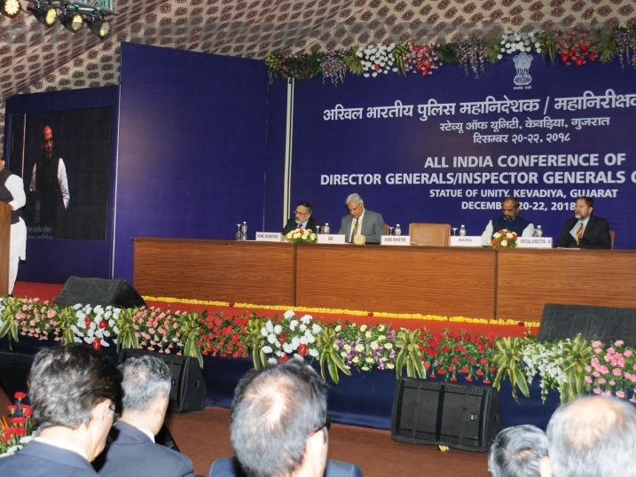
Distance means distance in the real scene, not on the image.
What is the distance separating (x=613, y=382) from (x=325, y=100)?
299 inches

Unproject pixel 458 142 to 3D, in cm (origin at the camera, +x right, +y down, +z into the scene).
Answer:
(178, -122, 1019)

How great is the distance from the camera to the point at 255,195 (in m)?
11.1

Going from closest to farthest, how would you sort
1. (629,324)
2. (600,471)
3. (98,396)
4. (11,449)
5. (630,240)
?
(600,471), (98,396), (11,449), (629,324), (630,240)

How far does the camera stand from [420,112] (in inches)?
411

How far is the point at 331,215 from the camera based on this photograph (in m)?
11.0

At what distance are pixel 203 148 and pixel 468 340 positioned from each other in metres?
6.49

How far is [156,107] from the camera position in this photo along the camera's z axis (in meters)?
10.0

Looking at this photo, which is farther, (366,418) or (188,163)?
(188,163)

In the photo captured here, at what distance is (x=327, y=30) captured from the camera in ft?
36.2

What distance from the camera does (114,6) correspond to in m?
8.19

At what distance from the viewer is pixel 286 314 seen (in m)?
5.08

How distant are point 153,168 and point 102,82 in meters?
1.73

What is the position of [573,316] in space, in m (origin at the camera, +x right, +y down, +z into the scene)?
(1.51, 0.46, 4.74)

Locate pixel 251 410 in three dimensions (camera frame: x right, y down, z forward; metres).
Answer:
(-0.13, 0.33, 1.55)

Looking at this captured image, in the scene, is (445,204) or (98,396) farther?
(445,204)

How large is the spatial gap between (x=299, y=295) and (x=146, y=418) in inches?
210

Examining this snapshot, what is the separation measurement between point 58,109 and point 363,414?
774 cm

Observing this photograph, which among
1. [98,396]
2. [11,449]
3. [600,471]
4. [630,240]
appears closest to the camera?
[600,471]

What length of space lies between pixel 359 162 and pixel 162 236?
9.15 feet

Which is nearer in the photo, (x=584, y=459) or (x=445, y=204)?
(x=584, y=459)

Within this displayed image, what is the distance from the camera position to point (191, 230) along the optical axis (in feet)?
34.1

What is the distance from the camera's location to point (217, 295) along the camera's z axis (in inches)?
329
